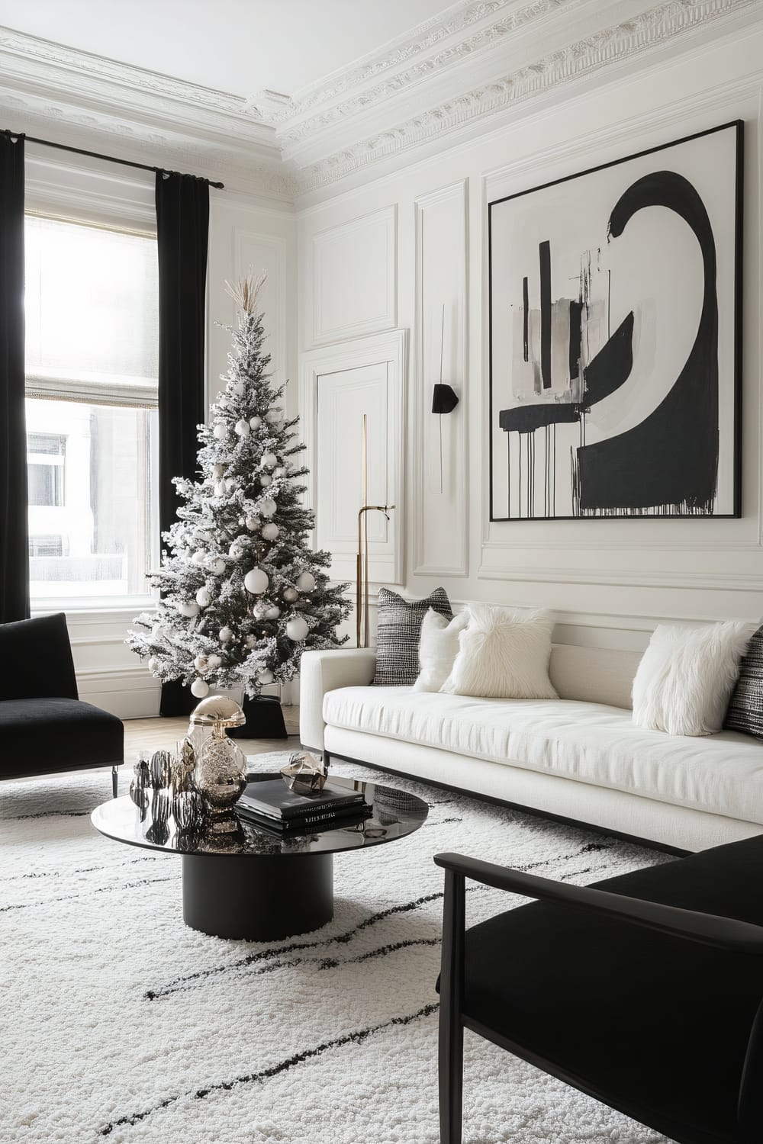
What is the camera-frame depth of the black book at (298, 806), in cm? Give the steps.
Edges: (239, 798), (368, 806)
True size parallel to the image plane ≈ 37.4 cm
Size in the image = √((368 - 239)² + (806 - 798)²) = 129 px
Focal length ≈ 970 px
Distance from the camera = focal length × true size / size in the image = 970 × 37.4 / 129 = 281.2 cm
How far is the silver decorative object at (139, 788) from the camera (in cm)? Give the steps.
Edges: (147, 760), (141, 813)
True size parallel to the image plane ≈ 16.1 cm
Size in the image = √((147 - 141)² + (813 - 760)²) = 53 px
Distance from the camera = focal length × true size / size in the image = 970 × 16.1 / 53 = 294.7 cm
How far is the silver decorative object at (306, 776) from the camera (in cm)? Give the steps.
Edges: (280, 774), (327, 774)
True size parallel to the image plane ≈ 13.9 cm
Size in the image = 327 - 280 = 47 px
Distance from the camera = focal length × true size / size in the image = 970 × 13.9 / 47 = 286.9 cm
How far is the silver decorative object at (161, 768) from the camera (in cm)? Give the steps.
Edges: (160, 750), (160, 789)
True size parallel to the image plane ≈ 12.0 cm
Size in the image = 789 - 750 = 39 px
Distance from the camera = focal length × true size / size in the image = 970 × 12.0 / 39 = 298.5 cm
